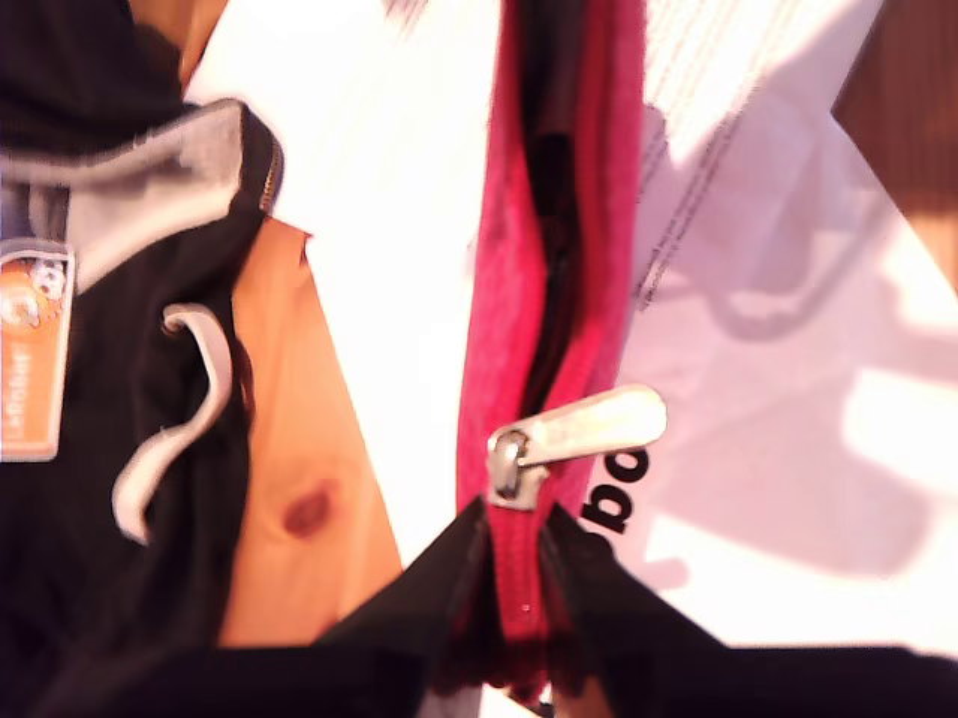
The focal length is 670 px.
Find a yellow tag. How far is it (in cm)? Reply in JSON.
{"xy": [38, 268], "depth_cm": 32.5}
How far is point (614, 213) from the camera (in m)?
0.125
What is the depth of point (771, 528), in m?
0.221
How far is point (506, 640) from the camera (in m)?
0.108
